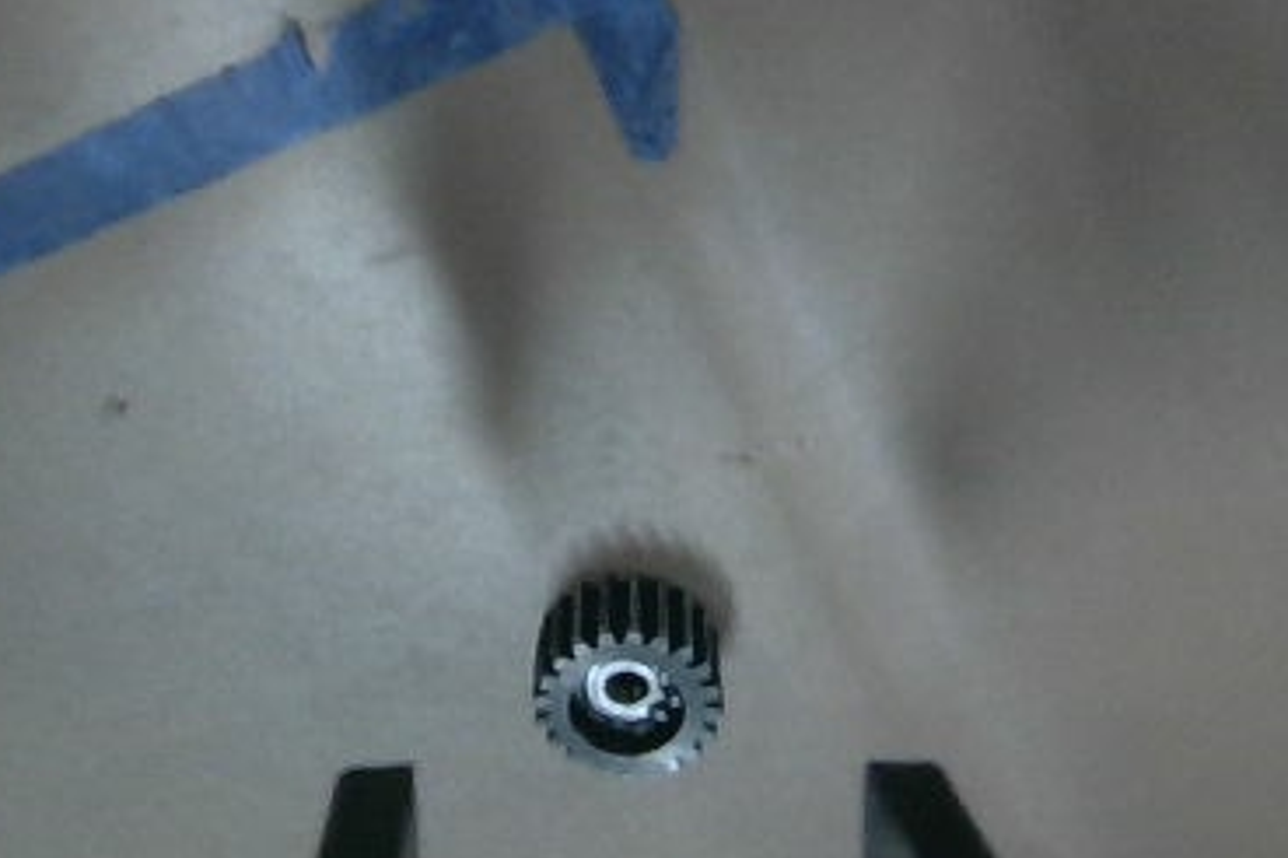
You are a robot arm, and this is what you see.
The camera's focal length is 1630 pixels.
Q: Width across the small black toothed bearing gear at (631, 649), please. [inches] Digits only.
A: 0.8
